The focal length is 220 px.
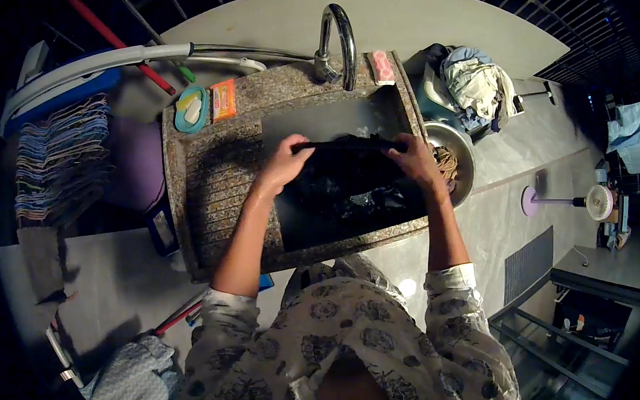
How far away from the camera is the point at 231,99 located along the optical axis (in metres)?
0.568

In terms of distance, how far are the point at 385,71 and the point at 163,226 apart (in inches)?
36.49

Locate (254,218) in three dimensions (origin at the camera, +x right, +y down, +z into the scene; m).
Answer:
(-0.109, 0.031, 0.358)

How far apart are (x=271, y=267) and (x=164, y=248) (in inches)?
17.98

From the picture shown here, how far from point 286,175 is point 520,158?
1.604 meters

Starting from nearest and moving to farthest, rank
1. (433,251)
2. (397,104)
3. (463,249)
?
1. (463,249)
2. (433,251)
3. (397,104)

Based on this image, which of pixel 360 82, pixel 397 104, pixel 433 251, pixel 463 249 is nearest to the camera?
pixel 463 249

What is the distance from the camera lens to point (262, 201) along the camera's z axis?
1.188 ft

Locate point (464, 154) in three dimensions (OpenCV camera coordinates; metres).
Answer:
(0.733, -0.231, 0.942)

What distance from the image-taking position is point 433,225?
380 millimetres

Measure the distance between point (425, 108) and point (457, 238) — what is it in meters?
0.870

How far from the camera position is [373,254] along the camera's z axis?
57.68 inches

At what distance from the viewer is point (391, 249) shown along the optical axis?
141.6cm

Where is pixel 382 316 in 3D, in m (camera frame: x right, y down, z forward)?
(0.100, 0.191, 0.316)

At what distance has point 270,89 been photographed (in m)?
0.598

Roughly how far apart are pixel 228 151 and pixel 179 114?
0.215 meters

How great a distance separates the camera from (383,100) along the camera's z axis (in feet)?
2.398

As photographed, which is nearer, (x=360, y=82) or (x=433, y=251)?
(x=433, y=251)

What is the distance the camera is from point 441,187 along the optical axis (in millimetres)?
353

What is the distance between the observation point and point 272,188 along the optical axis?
1.222ft

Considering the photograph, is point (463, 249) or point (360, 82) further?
point (360, 82)

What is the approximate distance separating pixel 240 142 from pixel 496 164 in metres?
1.394
